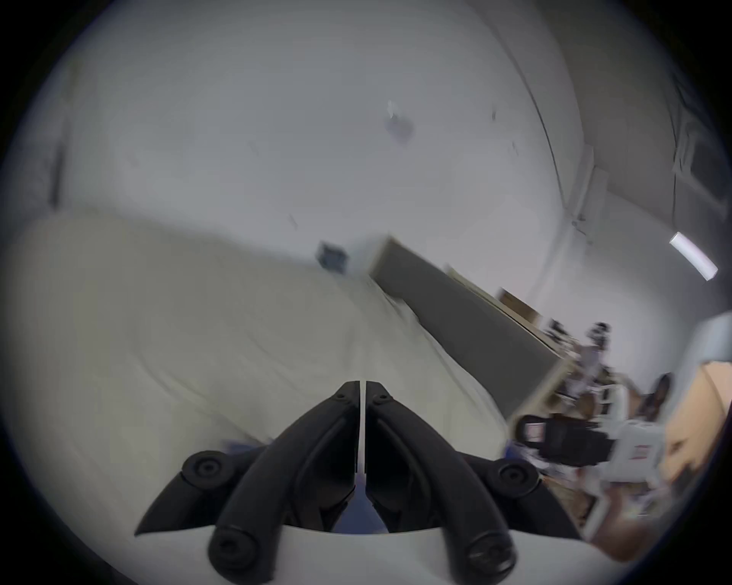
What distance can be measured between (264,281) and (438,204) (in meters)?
1.327

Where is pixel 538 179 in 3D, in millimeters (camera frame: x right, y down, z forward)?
(2305, -1527, 2030)

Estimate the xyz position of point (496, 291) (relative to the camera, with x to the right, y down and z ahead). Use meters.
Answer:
(1.780, -0.031, 2.620)

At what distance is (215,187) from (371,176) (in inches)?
33.71

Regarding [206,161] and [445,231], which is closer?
[206,161]

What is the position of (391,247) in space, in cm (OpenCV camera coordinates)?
(16.5, -30.1, 138.1)

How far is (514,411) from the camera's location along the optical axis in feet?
1.932

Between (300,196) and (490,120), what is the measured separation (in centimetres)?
178.2

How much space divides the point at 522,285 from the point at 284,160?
3801 mm

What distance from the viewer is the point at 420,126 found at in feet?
3.635

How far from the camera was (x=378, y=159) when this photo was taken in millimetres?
1123

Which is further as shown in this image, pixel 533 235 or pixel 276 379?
pixel 533 235

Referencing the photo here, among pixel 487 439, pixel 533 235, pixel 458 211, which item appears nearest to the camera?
pixel 487 439

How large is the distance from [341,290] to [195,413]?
89.8cm

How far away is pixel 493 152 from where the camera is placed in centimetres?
147.4

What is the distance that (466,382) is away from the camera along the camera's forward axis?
0.721 metres

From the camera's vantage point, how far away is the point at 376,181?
46.81 inches

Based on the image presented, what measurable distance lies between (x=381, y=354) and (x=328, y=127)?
3.681 feet

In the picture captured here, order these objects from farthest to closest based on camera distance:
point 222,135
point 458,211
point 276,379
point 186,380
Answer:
point 458,211 > point 222,135 > point 276,379 > point 186,380

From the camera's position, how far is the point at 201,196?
78.1 centimetres

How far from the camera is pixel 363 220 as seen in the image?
1.283m

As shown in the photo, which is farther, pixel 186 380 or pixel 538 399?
pixel 538 399

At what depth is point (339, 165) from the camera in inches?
41.16
